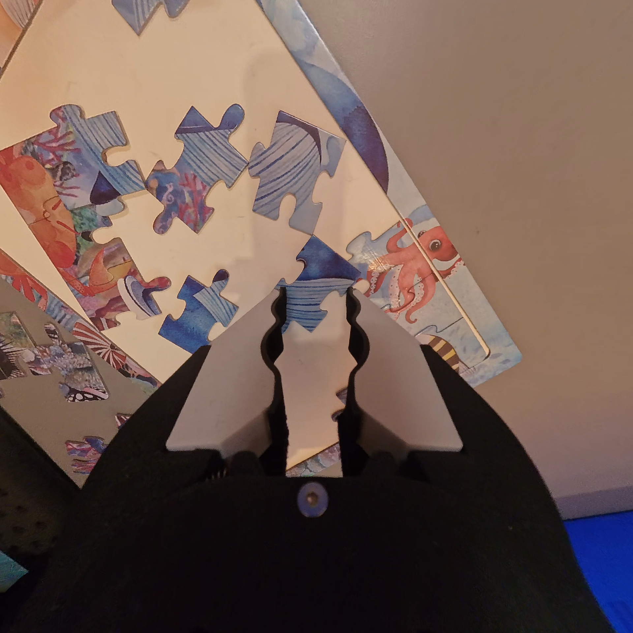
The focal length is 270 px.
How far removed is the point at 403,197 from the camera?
0.136m

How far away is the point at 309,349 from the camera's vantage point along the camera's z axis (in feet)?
0.564

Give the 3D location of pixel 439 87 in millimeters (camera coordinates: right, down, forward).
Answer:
(55, -102, 118)

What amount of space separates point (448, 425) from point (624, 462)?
0.245 metres

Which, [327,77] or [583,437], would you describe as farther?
[583,437]

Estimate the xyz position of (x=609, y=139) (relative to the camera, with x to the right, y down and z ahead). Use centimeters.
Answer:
(13.5, -8.1, 12.2)

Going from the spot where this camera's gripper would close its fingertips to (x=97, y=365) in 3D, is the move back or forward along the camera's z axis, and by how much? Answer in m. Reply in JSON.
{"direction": "forward", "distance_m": 0.032}

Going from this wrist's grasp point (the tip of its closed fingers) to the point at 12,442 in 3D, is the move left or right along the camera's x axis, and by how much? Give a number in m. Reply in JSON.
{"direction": "left", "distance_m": 0.235}

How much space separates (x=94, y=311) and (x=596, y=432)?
347 millimetres

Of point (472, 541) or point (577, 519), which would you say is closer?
point (472, 541)

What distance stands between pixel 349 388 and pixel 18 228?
20.5cm

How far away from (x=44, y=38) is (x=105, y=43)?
0.089ft

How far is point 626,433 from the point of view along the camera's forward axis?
7.27 inches

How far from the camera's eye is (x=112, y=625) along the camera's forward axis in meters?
0.036

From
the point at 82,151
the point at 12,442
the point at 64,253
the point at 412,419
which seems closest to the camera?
the point at 412,419

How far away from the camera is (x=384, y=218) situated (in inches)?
5.51

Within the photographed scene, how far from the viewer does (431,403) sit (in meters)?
0.073

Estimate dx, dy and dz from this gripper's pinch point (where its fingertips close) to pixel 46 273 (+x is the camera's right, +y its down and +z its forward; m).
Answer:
(-0.163, -0.011, 0.008)

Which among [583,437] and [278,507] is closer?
[278,507]

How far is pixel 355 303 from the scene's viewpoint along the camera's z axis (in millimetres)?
120

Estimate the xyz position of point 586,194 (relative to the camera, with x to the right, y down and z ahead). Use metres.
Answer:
(0.133, -0.060, 0.131)

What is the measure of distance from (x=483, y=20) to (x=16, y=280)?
0.276m

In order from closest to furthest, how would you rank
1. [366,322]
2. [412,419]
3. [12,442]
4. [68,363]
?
[412,419], [366,322], [68,363], [12,442]

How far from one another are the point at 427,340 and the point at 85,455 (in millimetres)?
282

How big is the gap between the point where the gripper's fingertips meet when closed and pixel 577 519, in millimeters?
290

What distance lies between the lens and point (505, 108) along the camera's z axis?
0.120 metres

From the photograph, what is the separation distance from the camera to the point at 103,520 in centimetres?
5.0
